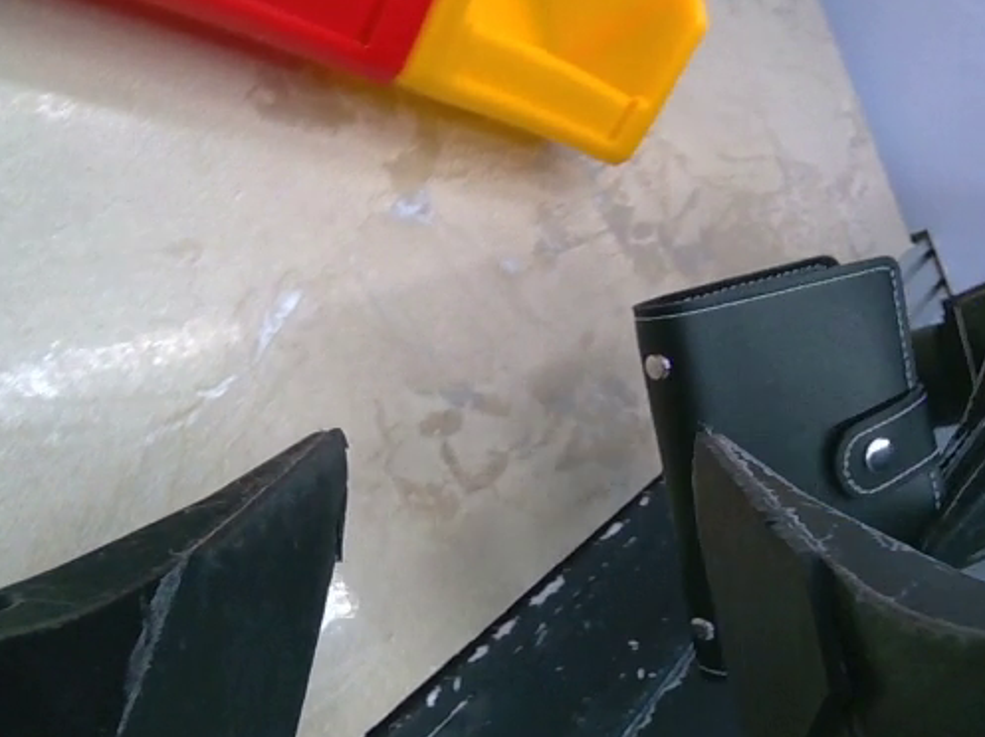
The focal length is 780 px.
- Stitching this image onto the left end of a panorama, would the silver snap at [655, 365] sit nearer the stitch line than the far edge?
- Yes.
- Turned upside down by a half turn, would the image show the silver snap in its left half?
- Yes.
